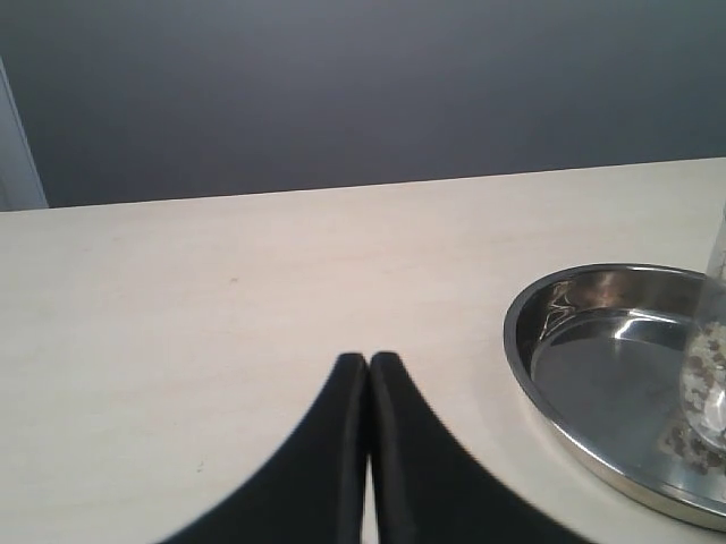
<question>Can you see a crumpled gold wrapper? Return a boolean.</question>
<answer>False</answer>
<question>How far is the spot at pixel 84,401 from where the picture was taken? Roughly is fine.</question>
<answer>355 mm.</answer>
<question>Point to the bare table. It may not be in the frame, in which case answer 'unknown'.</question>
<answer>169,328</answer>
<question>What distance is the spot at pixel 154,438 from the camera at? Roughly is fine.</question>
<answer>328 mm.</answer>
